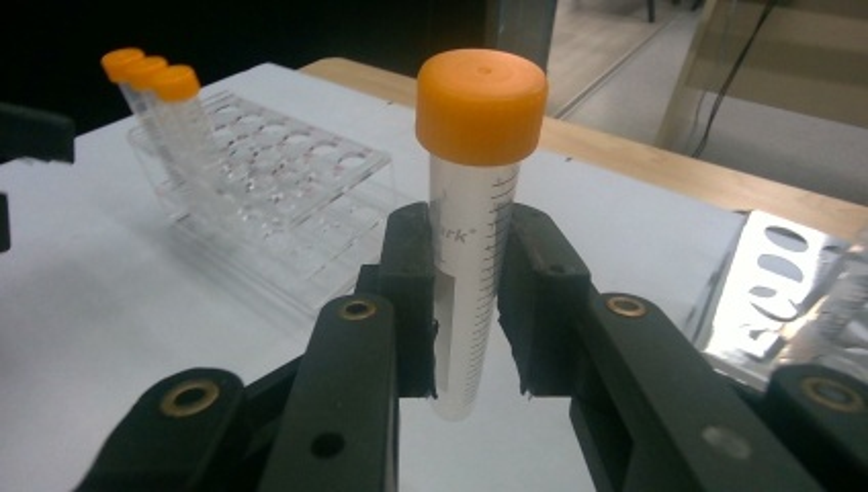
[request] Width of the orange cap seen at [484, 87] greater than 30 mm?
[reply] No
